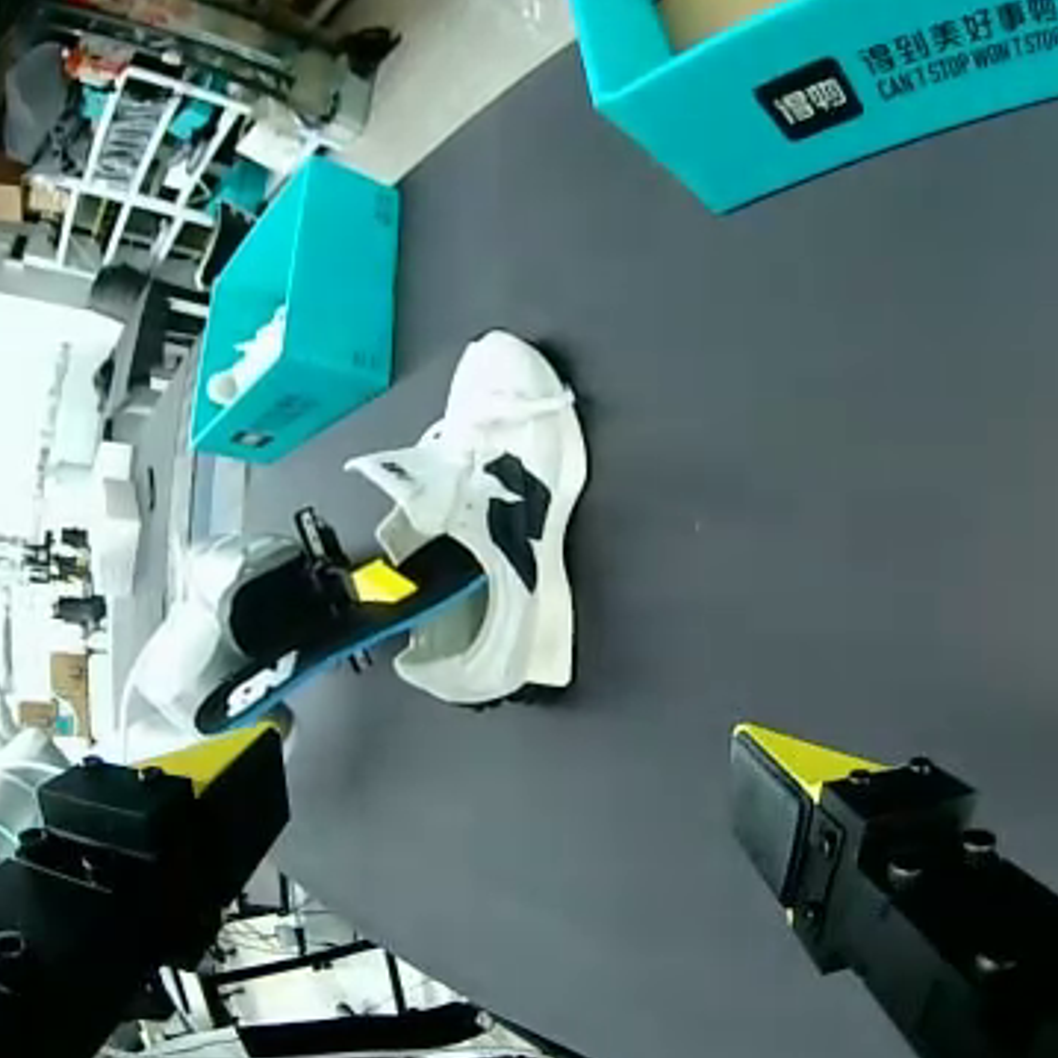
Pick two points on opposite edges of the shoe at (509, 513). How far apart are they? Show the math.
Actual size ≈ 15.0 cm
Endpoints: (382, 543), (580, 497)
Apparent size = √((580 - 382)² + (543 - 497)²) = 203 px
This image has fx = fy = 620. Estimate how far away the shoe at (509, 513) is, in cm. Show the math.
Depth = focal length · actual size / apparent size = 620 · 15.0 / 203 = 45.8 cm
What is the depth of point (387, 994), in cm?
184.5
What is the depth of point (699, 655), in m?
0.37
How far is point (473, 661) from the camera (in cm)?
41.0
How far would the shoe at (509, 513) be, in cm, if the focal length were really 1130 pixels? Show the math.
Depth = focal length · actual size / apparent size = 1130 · 15.0 / 203 = 83.5 cm
